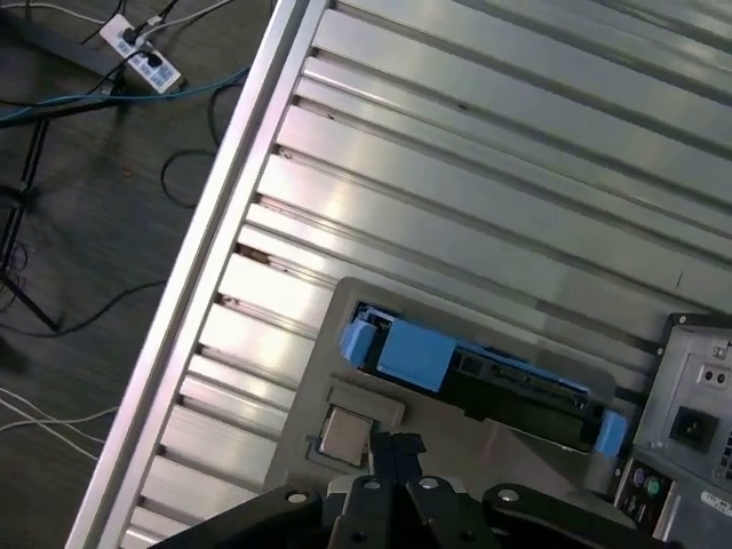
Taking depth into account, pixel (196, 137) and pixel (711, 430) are 121.2cm apart.
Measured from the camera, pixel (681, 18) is 34.7cm away.
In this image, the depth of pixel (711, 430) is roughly 28.4cm.
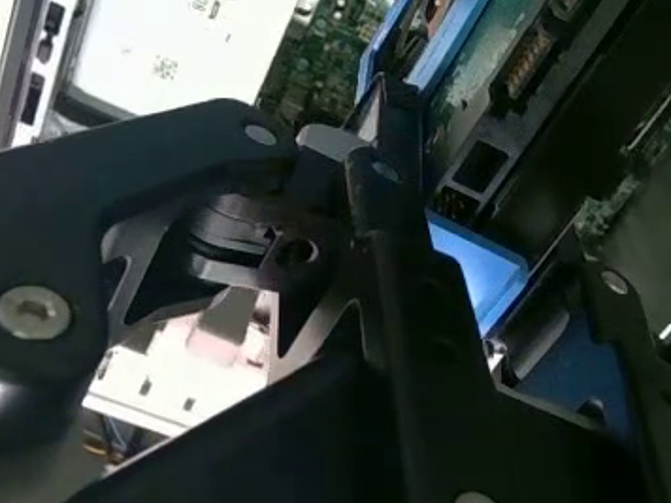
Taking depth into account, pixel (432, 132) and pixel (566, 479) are 7.6cm apart.
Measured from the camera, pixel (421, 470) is 6.7cm away.
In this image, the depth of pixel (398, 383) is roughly 7.5cm.
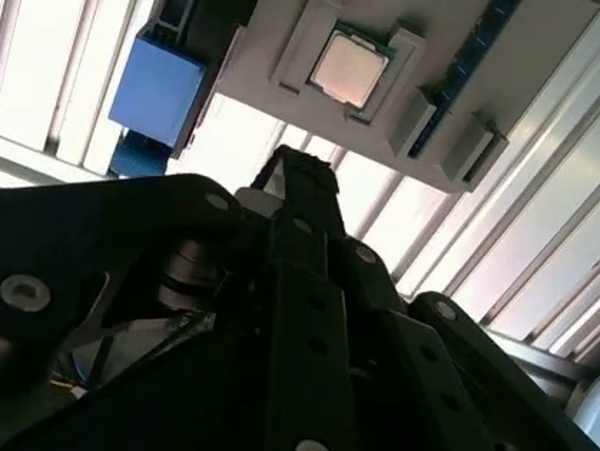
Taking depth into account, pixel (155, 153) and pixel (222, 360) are 9.9cm apart.
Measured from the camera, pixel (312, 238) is 12.2cm away.
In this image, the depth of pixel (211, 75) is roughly 15.9cm.
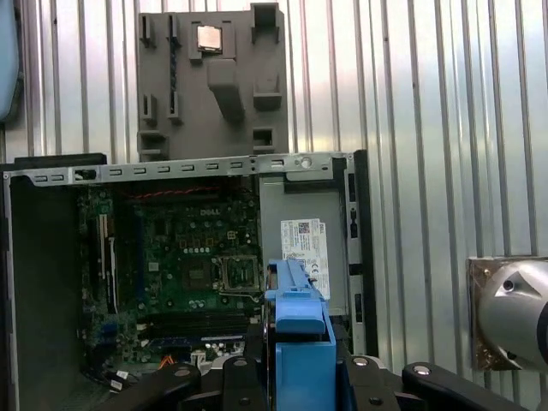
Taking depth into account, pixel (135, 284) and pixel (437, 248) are 42.0cm apart.
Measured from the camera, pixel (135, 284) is 43.9cm away.
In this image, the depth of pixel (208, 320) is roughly 45.6cm.
